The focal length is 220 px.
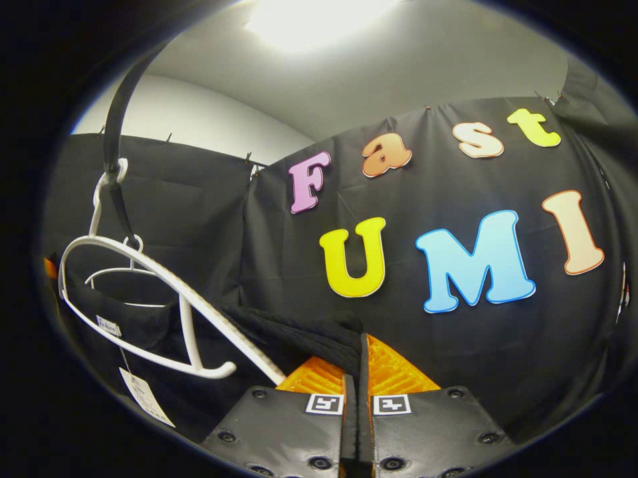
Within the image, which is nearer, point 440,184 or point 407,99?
point 440,184

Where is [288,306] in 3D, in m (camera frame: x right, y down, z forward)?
(-0.142, 0.332, 0.887)

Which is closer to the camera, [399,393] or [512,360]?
[399,393]

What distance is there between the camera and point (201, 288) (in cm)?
105.1

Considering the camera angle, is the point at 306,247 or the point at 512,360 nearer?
the point at 512,360

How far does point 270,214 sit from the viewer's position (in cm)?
112.6

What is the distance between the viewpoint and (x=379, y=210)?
75.2 cm

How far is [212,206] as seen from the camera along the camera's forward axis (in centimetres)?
119.6

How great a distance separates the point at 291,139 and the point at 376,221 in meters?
2.829

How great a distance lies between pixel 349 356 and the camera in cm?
9.5

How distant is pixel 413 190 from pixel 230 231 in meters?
1.010

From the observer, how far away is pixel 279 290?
94.5 centimetres

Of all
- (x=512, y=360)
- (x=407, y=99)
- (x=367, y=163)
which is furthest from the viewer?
(x=407, y=99)

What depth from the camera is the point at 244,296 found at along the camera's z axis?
1038 mm

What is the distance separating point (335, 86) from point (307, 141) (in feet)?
3.840

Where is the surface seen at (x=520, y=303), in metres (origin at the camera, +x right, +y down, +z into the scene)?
(0.518, 0.198, 0.341)

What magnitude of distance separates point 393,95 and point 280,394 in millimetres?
2943

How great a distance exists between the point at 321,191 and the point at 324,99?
7.329 feet

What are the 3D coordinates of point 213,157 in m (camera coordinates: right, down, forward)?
(-0.786, -0.653, 1.285)

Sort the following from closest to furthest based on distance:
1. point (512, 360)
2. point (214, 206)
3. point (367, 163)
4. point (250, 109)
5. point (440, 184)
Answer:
point (512, 360), point (440, 184), point (367, 163), point (214, 206), point (250, 109)

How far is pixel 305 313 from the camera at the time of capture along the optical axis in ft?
2.689

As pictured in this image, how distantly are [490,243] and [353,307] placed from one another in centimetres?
50.6

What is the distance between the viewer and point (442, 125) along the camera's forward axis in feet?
2.216
